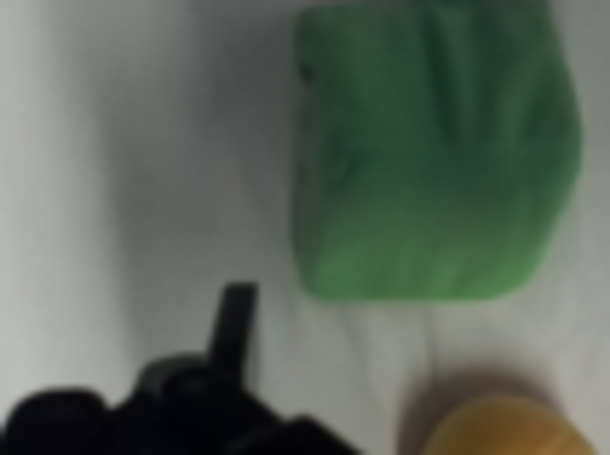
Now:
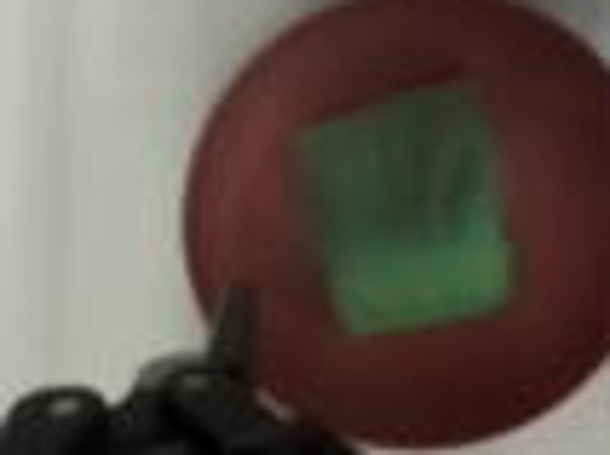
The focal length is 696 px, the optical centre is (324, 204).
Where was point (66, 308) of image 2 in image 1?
out of view
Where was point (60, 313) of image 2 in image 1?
out of view
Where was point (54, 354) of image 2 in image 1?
out of view
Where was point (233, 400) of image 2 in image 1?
on the gripper
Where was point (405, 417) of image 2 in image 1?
out of view
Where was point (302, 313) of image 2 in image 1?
out of view
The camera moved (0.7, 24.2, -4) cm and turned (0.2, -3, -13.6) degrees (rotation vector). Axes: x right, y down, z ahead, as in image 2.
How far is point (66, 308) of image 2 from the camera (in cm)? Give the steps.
Same point in image 1: out of view, so can't triangulate
Depth by eye ≈ 32.9 cm
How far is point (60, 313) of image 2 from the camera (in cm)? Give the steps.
Same point in image 1: out of view, so can't triangulate
Depth by eye ≈ 32.9 cm
